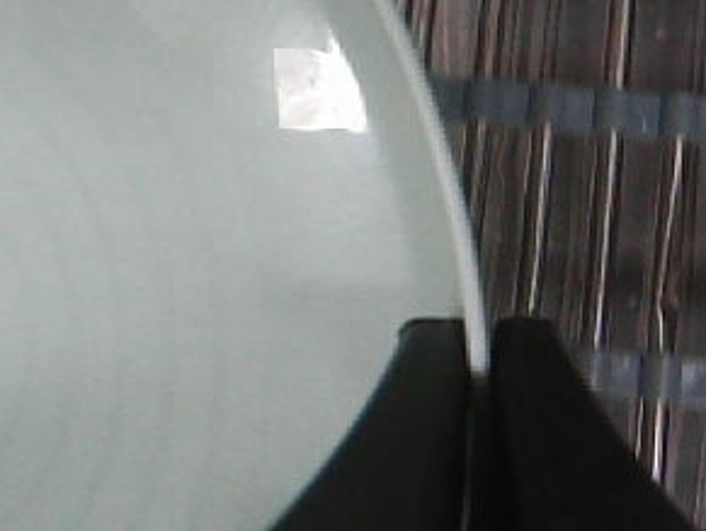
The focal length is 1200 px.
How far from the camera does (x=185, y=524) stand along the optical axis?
0.538 ft

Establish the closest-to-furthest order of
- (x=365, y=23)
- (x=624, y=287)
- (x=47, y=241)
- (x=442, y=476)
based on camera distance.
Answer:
(x=442, y=476) → (x=365, y=23) → (x=47, y=241) → (x=624, y=287)

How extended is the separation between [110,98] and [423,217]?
4.7 cm

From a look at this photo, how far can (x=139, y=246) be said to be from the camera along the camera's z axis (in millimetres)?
164

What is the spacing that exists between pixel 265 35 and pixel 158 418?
0.05 m

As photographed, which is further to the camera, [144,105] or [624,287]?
[624,287]

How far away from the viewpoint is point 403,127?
0.15m

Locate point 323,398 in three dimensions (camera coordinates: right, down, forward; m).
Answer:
(-0.003, 0.016, 0.155)

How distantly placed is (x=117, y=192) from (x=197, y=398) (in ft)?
0.10

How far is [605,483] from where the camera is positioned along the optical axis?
8.7 centimetres

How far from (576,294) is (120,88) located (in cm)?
18.2

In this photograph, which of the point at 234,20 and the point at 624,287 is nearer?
the point at 234,20

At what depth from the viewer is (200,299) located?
16.2cm

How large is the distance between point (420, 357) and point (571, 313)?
21.6 centimetres

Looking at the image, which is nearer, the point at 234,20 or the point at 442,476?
the point at 442,476

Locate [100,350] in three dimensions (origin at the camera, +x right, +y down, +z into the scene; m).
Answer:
(-0.033, 0.011, 0.168)

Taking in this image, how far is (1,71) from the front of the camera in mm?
169

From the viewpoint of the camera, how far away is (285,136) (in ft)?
0.51

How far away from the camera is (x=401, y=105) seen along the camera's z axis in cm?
14.8

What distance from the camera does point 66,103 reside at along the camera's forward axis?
16.6 cm

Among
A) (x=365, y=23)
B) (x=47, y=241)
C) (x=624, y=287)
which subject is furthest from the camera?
(x=624, y=287)

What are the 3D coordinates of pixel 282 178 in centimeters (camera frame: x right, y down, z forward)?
(-0.9, -1.1, 15.6)
